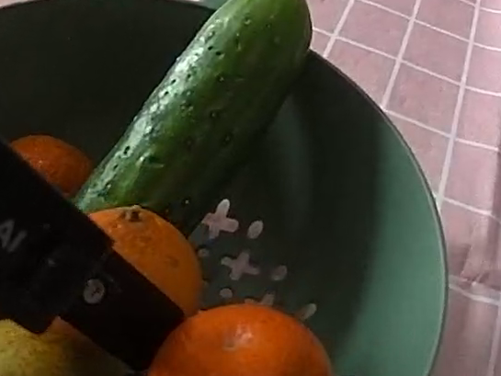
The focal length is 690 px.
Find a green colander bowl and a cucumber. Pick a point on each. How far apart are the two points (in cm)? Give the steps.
Green colander bowl: pixel (325, 226), depth ~ 24.3 cm
Cucumber: pixel (177, 155), depth ~ 20.8 cm
Offset in the image plane ~ 5.3 cm
Depth offset = 24.3 - 20.8 = 3.5 cm
Total distance = sqrt(offset in the image plane**2 + depth offset**2) = sqrt(5.3**2 + 3.5**2) = 6.4 cm
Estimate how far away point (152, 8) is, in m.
0.238
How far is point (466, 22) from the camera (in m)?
0.403
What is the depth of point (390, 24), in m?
0.388
